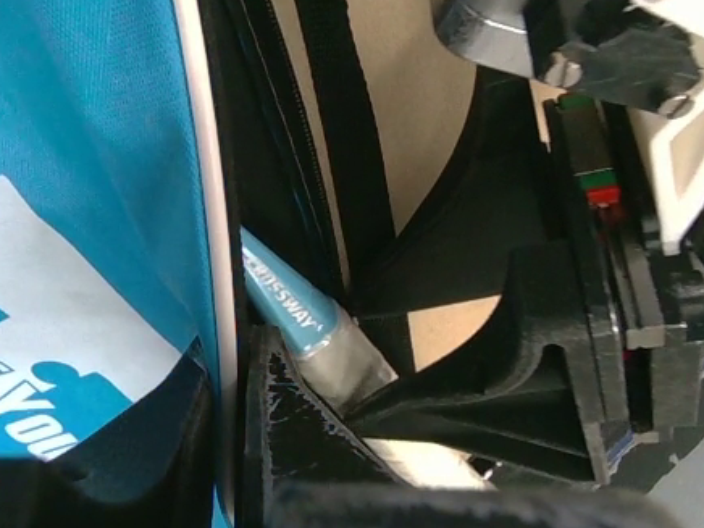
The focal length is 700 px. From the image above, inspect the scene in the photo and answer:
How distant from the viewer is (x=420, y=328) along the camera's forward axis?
0.287m

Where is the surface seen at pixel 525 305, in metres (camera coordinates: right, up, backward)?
(0.034, -0.008, -0.144)

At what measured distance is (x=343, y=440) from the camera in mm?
89

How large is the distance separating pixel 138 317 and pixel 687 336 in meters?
0.139

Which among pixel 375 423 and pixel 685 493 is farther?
pixel 685 493

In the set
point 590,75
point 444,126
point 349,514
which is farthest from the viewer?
point 444,126

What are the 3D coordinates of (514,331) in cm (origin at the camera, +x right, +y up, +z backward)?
(3.5, -1.5, -15.7)

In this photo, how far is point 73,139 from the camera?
0.164 m

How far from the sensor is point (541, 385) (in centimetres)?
18.3

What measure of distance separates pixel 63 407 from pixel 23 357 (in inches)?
0.85

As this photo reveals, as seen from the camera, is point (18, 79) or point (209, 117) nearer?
point (209, 117)

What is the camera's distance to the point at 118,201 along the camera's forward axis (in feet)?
0.569

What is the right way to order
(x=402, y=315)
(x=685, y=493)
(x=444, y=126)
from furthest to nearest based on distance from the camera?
(x=685, y=493) > (x=402, y=315) > (x=444, y=126)

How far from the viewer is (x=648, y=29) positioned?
0.326 ft

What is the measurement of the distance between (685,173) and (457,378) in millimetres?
85

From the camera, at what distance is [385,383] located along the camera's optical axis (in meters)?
0.242

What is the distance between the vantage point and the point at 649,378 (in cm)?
17.2

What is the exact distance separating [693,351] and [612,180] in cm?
4.1

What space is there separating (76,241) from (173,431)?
0.109m

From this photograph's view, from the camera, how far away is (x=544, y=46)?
0.106 meters

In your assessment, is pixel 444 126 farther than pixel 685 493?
No

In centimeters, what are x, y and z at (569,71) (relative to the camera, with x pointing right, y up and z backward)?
(3.3, 2.9, -10.7)

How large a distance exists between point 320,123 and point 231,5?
0.164 feet
